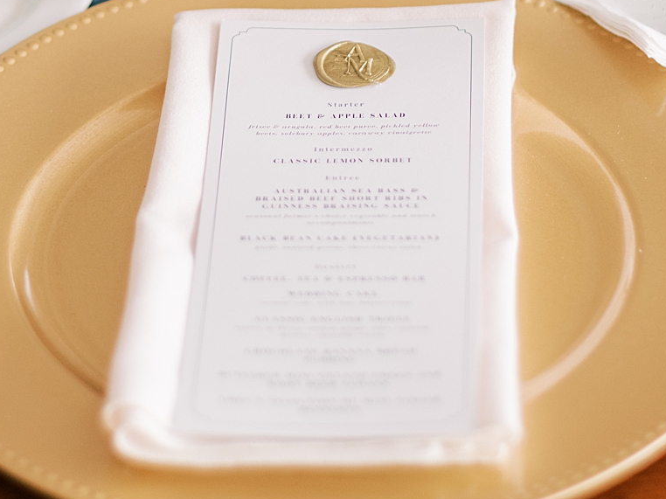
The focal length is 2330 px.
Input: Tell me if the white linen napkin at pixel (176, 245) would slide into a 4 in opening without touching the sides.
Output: no
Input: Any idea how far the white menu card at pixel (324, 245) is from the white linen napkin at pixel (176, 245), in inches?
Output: 2.1 in
